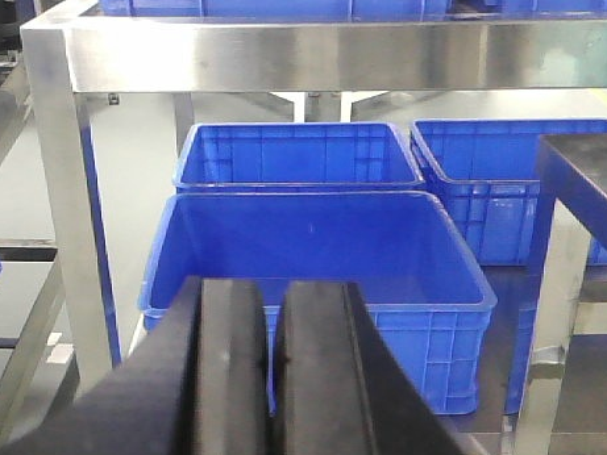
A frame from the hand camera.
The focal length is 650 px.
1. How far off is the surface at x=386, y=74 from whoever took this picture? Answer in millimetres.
Roughly 561 mm from the viewpoint.
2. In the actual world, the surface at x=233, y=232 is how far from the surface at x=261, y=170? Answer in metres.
Best guess: 0.344 m.
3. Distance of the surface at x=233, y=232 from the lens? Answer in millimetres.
It's roughly 1029 mm from the lens.
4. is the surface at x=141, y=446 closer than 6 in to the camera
Yes
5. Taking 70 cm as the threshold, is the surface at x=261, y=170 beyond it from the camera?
Yes
